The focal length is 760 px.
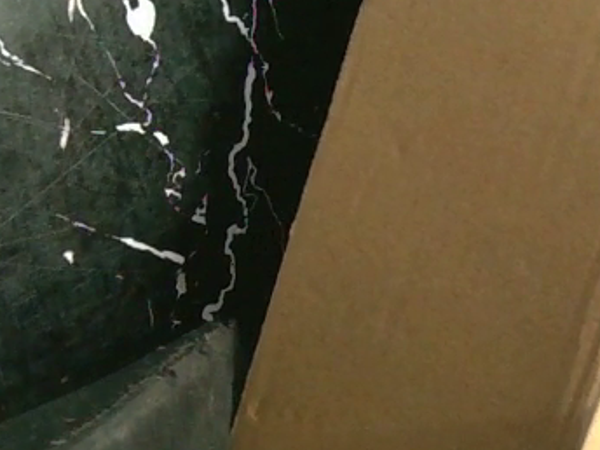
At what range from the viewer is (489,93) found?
0.391 feet

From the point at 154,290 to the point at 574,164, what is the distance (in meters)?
0.088

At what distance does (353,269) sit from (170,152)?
4.6 centimetres

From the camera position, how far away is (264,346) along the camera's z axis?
0.135 m

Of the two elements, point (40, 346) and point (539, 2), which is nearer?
point (539, 2)

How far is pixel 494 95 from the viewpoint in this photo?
0.390 ft

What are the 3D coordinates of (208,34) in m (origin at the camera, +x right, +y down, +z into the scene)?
(-0.016, -0.036, 0.150)

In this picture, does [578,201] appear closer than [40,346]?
Yes

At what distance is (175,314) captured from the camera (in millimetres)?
166

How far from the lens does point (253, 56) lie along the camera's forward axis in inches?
6.32

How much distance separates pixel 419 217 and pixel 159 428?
5.1 centimetres

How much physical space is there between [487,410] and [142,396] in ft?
0.173

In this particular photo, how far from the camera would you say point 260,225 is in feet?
0.585

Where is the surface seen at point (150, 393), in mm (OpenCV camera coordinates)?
(-20, 23, 110)

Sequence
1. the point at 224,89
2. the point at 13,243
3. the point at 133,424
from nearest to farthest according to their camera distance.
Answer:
the point at 133,424
the point at 13,243
the point at 224,89

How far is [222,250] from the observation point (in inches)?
6.75

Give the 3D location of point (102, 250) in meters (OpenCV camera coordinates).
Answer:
(-0.035, 0.005, 0.147)

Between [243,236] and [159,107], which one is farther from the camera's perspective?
[243,236]

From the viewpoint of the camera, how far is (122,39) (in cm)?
13.7

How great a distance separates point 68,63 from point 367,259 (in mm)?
57

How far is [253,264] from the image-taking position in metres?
0.180

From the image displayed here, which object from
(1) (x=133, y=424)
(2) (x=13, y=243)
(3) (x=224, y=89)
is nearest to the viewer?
(1) (x=133, y=424)

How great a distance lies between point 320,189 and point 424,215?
1.9cm
